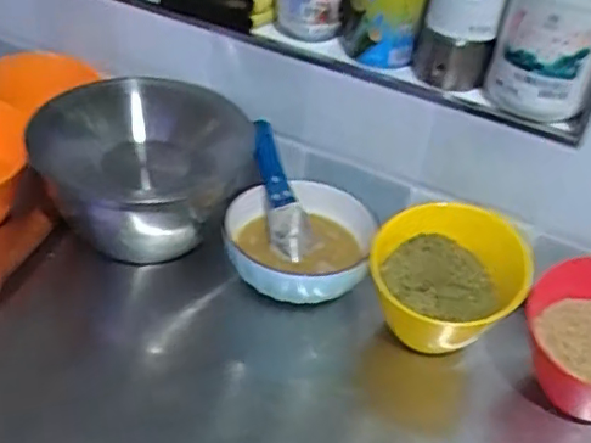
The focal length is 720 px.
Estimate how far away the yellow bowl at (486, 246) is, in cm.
80.1
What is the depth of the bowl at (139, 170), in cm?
89.6
